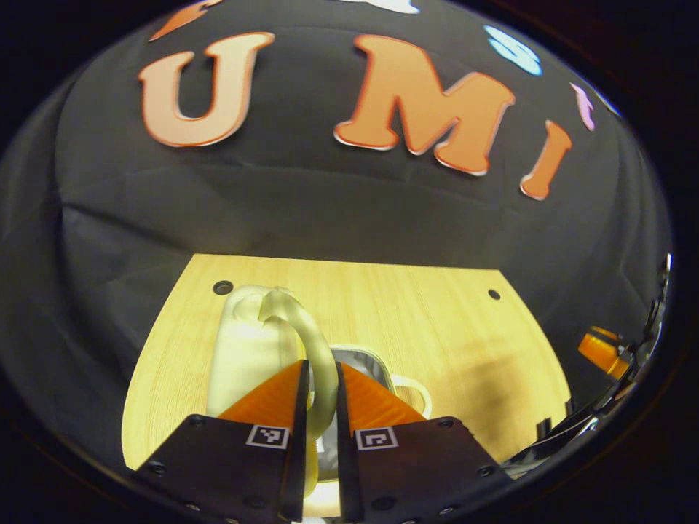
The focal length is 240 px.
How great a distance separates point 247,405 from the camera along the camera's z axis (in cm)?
8.6

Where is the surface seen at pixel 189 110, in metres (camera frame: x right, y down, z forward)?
(-0.315, -0.367, 0.295)

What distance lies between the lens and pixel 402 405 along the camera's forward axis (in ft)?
0.31

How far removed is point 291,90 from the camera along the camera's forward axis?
326 millimetres

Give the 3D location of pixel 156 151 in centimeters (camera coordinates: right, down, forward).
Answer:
(-43.8, -30.3, 34.4)

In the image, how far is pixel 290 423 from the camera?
7.6cm

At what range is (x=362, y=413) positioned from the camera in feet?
0.29

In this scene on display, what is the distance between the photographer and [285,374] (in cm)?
12.5

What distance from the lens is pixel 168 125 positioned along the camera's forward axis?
1.001ft

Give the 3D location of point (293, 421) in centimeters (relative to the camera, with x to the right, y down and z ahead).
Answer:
(-2.2, 8.0, 7.8)

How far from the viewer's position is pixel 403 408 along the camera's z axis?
9.2cm

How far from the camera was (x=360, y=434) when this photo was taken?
0.07 m
